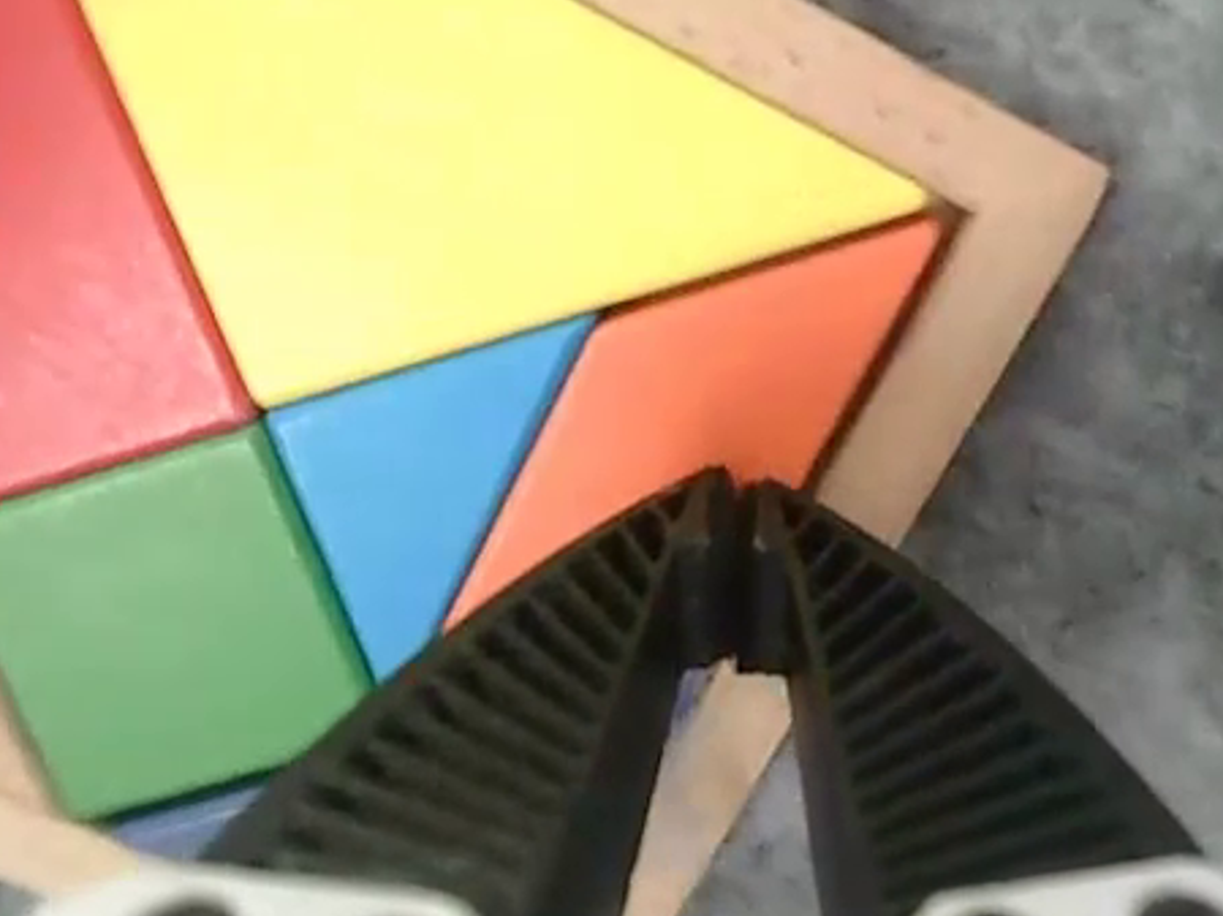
Sorting the yellow triangle located at column 409, row 123 and the green square located at column 139, row 645 by pixel x in ascending order, which comes first, the yellow triangle located at column 409, row 123 or the green square located at column 139, row 645?
(1) the green square (2) the yellow triangle

(1) the green square

Looking at this photo, which side of the green square located at column 139, row 645 holds the yellow triangle located at column 409, row 123, left or right?
(1) left (2) right

(2) right

